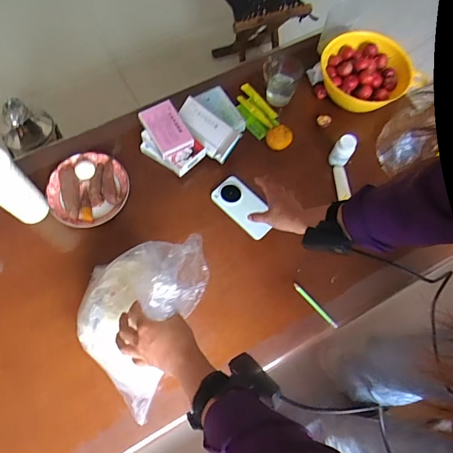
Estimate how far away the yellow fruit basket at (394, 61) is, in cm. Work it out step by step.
Edge pixels: (322, 74), (421, 74)
Physical size across the line of sight: about 21.5 cm
Size in pixels = 421 - 322 = 99 px
Focal length: about 390 px
Depth = focal length * physical size / size in pixels = 390 * 21.5 / 99 = 84.7 cm
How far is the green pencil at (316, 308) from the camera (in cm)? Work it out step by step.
Edge pixels: (293, 283), (337, 328)
Physical size across the line of sight: about 12.2 cm
Size in pixels = sqrt((337 - 293)^2 + (328 - 283)^2) = 63 px
Depth = focal length * physical size / size in pixels = 390 * 12.2 / 63 = 75.5 cm
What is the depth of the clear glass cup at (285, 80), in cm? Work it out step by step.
Edge pixels: (281, 53), (281, 108)
Physical size across the line of sight: about 12.2 cm
Size in pixels = 108 - 53 = 55 px
Depth = focal length * physical size / size in pixels = 390 * 12.2 / 55 = 86.5 cm
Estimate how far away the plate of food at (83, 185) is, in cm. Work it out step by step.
Edge pixels: (45, 189), (129, 189)
Physical size across the line of sight: about 17.5 cm
Size in pixels = 129 - 45 = 84 px
Depth = focal length * physical size / size in pixels = 390 * 17.5 / 84 = 81.2 cm
